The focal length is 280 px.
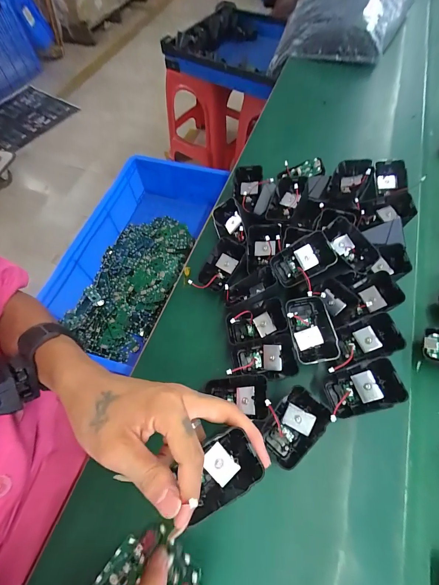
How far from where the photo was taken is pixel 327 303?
31.6 cm

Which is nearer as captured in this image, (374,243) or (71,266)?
(374,243)

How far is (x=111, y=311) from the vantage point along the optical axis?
2.496 ft

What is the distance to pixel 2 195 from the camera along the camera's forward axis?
155.4 cm

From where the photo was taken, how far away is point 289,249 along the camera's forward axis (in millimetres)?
331

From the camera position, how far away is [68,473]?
34.3 centimetres

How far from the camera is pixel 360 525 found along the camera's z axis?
0.248 meters

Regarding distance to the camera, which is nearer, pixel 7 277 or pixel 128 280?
pixel 7 277

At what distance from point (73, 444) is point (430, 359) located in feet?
1.432

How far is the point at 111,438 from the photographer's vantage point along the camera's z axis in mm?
191

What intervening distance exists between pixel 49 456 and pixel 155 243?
0.626 m

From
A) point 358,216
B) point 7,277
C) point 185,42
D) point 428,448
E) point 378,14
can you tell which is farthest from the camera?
point 185,42

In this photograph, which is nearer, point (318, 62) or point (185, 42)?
point (318, 62)

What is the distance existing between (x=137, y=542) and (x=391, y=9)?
117.3 centimetres

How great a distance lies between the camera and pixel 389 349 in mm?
289

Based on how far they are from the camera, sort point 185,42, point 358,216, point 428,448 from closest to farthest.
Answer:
point 428,448
point 358,216
point 185,42

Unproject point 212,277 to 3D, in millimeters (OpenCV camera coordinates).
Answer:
(-9, -19, 355)

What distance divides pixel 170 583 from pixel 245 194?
0.425m

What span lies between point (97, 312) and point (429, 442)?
0.730m

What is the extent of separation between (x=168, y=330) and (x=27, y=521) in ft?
0.836

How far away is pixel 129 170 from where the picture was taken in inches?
36.72

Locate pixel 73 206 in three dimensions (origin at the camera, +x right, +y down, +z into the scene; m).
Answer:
(-0.841, -0.493, 1.596)

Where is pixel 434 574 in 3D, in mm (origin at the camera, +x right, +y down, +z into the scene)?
(182, 239, 236)
